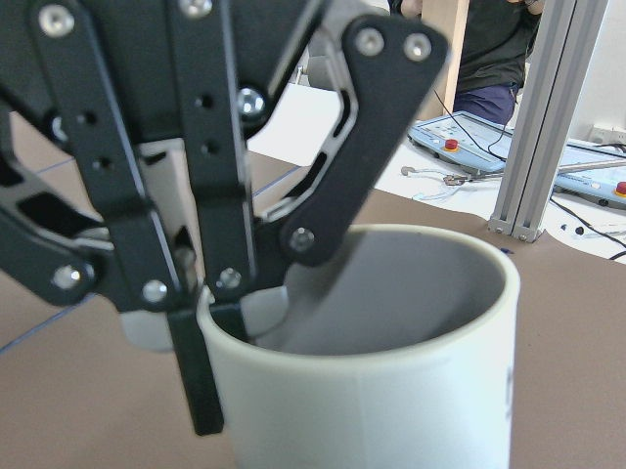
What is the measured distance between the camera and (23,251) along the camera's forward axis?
0.105 metres

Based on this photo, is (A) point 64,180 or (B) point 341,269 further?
(A) point 64,180

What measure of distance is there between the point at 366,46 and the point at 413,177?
95.7 cm

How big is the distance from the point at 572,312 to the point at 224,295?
0.530 meters

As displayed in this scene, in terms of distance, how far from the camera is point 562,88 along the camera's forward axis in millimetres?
516

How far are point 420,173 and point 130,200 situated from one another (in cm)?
99.1

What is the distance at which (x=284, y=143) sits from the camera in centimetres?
120.2

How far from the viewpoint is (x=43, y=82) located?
0.319 feet

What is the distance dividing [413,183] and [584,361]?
1.949ft

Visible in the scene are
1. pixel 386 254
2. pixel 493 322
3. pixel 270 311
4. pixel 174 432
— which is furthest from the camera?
pixel 174 432

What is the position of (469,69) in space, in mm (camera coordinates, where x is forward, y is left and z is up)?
(1413, -484, 511)

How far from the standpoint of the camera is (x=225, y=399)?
11.6 centimetres

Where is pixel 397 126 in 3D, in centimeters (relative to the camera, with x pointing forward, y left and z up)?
(10.6, -2.0, 2.5)

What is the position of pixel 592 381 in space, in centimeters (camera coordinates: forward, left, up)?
(44.9, -27.7, -14.8)

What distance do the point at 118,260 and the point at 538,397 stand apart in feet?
1.461

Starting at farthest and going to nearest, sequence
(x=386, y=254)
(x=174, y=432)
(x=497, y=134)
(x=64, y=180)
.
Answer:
(x=497, y=134) > (x=64, y=180) > (x=174, y=432) > (x=386, y=254)

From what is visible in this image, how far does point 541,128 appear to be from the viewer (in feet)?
1.800

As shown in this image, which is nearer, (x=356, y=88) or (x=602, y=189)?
(x=356, y=88)

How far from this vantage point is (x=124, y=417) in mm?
422

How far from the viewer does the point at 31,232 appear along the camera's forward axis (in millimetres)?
105

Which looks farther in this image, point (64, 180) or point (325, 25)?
point (64, 180)

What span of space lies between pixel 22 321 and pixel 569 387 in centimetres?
60.3

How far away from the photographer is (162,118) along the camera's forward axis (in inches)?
4.06
